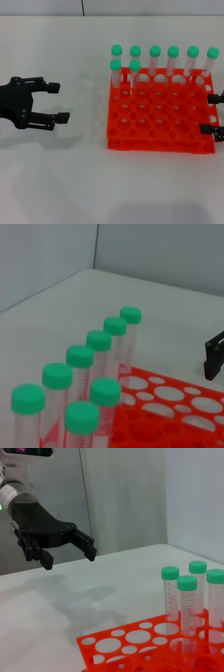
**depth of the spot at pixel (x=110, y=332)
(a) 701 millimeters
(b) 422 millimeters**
b

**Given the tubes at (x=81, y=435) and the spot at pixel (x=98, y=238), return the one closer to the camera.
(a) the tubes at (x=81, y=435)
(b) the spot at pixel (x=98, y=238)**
a

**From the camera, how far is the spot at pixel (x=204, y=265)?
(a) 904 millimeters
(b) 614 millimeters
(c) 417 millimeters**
a

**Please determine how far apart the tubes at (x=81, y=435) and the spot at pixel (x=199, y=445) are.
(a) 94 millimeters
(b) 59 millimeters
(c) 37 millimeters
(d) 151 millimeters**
d

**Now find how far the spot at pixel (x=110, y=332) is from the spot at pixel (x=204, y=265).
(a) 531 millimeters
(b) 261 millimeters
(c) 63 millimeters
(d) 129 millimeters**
a

